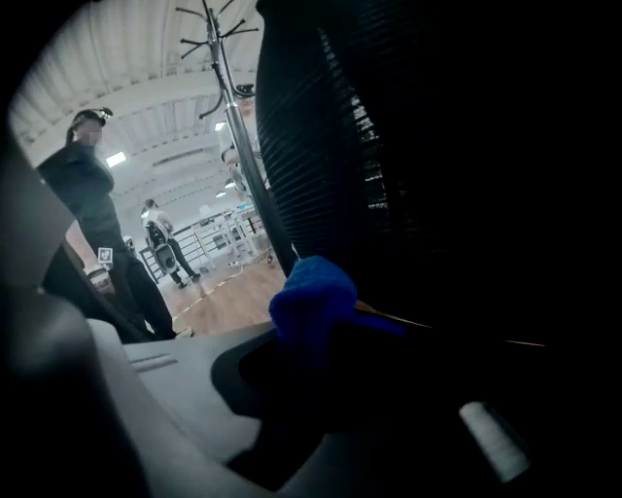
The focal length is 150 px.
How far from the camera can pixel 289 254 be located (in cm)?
45.3

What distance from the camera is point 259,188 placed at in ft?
1.249
